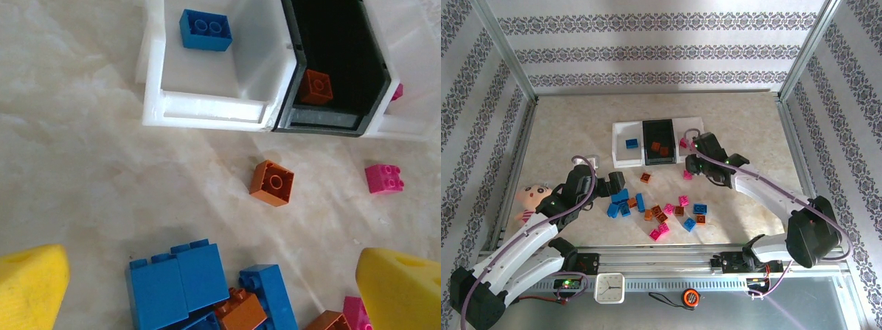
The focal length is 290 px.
Q1. What's the forward offset of the lone orange lego located at (272,182) from the fingertips along the tool axis?
(a) 73.7 centimetres
(b) 34.7 centimetres
(c) 16.4 centimetres
A1. c

Q2. Lateral shift needed to align the end effector with the lone orange lego located at (272,182)?
(a) left by 5.6 centimetres
(b) right by 5.6 centimetres
A2. b

